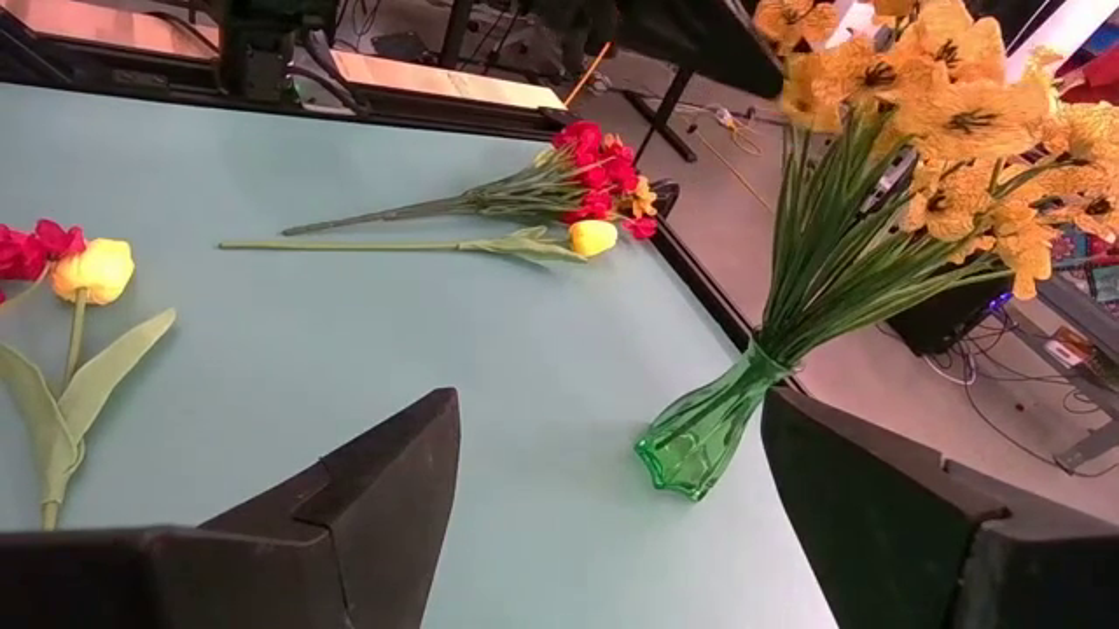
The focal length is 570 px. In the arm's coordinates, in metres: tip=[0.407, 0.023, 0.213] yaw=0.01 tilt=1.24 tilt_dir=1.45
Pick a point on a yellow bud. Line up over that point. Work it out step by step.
Yellow bud: at (98, 269)
Where the gripper would land: below the picture
Offset right in the picture ≈ -0.218 m
Offset up in the picture ≈ 0.180 m
Picture right, in the arm's axes = (cos(yaw), sin(yaw)) = (cos(0.01), sin(0.01)) = (1.000, 0.010)
Picture up, in the arm's axes = (-sin(yaw), cos(yaw)) = (-0.010, 1.000)
Move = offset right × picture right + offset up × picture up = -0.218 × (1.000, 0.010) + 0.180 × (-0.010, 1.000) = (-0.220, 0.178) m
Target = tip + move = (0.407, 0.023) + (-0.220, 0.178) = (0.187, 0.201) m
Distance to move = √((-0.220)² + 0.178²) = 0.283 m
Lined up before moving (within 0.02 m)? 0.283 ≥ 0.02, so no
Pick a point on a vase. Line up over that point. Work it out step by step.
Vase: at (686, 446)
Where the gripper would land: below the picture
Offset right in the picture ≈ 0.136 m
Offset up in the picture ≈ 0.149 m
Picture right, in the arm's axes = (cos(yaw), sin(yaw)) = (cos(0.01), sin(0.01)) = (1.000, 0.010)
Picture up, in the arm's axes = (-sin(yaw), cos(yaw)) = (-0.010, 1.000)
Move = offset right × picture right + offset up × picture up = 0.136 × (1.000, 0.010) + 0.149 × (-0.010, 1.000) = (0.135, 0.150) m
Target = tip + move = (0.407, 0.023) + (0.135, 0.150) = (0.542, 0.173) m
Distance to move = √(0.135² + 0.150²) = 0.202 m
Lined up before moving (within 0.02 m)? 0.202 ≥ 0.02, so no
